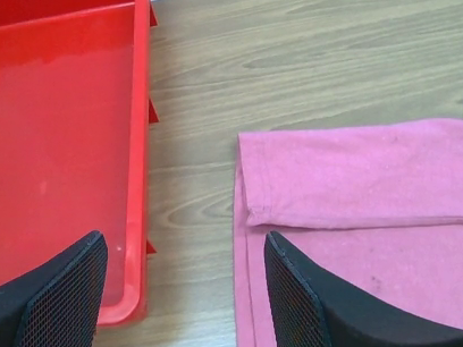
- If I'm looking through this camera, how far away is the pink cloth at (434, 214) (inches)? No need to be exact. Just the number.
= 15
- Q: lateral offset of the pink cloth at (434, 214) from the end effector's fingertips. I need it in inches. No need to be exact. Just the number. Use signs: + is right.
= 8
